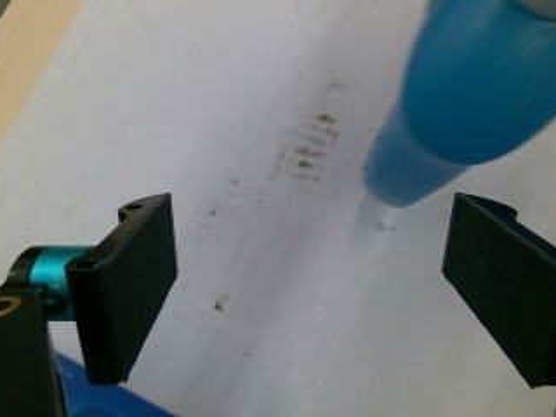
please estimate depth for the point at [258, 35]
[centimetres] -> 34.9 cm
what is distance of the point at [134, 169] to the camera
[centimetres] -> 32.8 cm
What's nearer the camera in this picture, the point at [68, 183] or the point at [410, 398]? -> the point at [410, 398]
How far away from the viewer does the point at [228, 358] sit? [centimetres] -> 29.1 cm
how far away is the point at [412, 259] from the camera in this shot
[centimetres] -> 29.9 cm
